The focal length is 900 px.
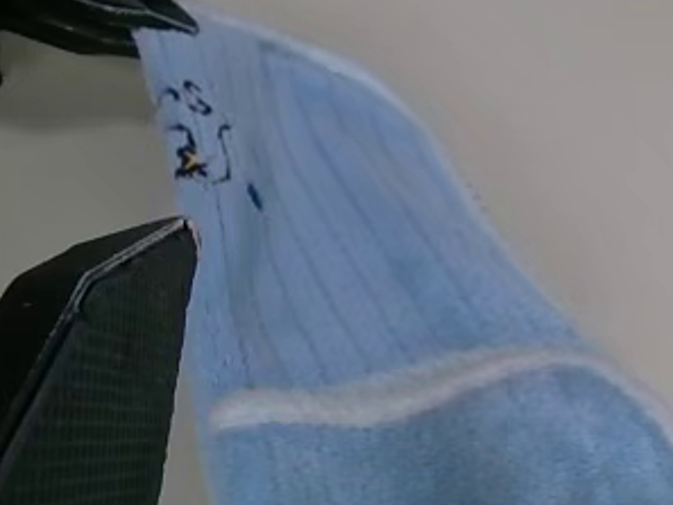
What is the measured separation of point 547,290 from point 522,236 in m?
0.027

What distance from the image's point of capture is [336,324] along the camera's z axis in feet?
0.845

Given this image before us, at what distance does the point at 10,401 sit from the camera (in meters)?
0.067

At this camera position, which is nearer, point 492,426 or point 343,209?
point 492,426

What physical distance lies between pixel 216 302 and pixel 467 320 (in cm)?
7.2

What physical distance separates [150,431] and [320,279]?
7.28 inches

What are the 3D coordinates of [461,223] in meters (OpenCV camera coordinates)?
(0.042, -0.010, 0.300)

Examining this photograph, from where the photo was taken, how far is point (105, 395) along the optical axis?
78 mm

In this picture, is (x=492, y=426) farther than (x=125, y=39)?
No

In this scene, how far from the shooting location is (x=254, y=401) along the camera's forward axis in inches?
9.37

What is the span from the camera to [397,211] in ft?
0.971

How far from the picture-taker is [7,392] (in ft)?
0.222

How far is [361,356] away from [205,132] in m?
0.102

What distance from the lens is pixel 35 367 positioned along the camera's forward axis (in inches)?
2.74

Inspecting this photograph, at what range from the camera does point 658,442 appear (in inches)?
8.35

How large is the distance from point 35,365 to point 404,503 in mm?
155

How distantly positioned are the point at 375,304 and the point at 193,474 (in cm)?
7.0

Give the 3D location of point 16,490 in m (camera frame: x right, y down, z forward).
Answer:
(-0.021, 0.016, 0.064)

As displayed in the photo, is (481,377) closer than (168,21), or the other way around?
(481,377)

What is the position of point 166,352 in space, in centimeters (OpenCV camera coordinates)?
(-1.7, 1.0, 9.2)

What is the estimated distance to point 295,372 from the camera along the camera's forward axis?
244 mm
